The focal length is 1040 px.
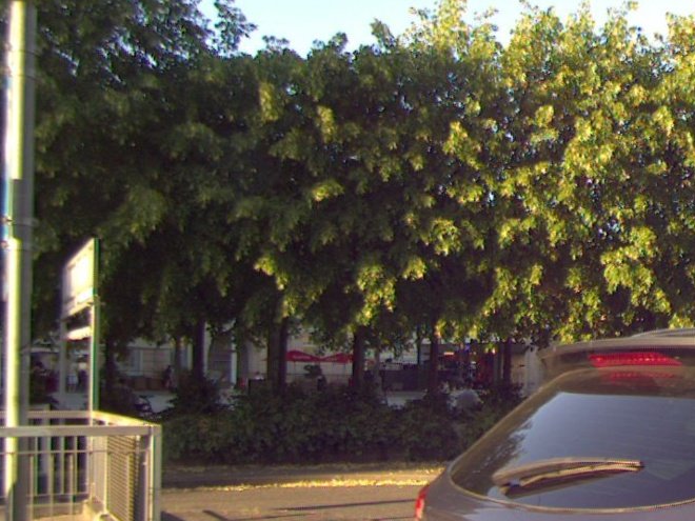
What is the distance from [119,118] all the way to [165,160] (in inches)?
35.8

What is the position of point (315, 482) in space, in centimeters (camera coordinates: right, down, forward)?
(-43, 293, 1457)

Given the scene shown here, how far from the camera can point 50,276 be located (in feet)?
54.2

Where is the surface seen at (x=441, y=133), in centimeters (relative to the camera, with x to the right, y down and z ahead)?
(154, -198, 1721)

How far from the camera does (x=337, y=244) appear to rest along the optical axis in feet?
54.8

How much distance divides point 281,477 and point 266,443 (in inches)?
62.5

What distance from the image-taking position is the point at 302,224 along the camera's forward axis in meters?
16.7

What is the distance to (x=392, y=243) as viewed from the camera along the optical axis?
16.7m

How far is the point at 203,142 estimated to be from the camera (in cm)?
1661

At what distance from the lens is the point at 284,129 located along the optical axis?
16.6 metres

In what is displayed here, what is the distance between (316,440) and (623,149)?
695 cm

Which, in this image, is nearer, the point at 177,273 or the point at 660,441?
the point at 660,441

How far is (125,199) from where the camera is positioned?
1620 cm

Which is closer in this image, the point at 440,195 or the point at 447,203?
the point at 447,203

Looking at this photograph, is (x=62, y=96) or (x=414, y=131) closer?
(x=62, y=96)

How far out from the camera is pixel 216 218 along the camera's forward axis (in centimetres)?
1692

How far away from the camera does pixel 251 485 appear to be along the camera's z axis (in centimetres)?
1436

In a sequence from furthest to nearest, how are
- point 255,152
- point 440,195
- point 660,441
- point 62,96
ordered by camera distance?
point 440,195
point 255,152
point 62,96
point 660,441

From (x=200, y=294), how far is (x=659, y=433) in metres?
17.0

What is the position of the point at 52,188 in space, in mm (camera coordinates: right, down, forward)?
(-3928, -896, 16011)

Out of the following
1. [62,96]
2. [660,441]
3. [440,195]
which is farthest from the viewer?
[440,195]

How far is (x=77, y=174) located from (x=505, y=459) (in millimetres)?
15694

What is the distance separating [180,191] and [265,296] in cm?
196
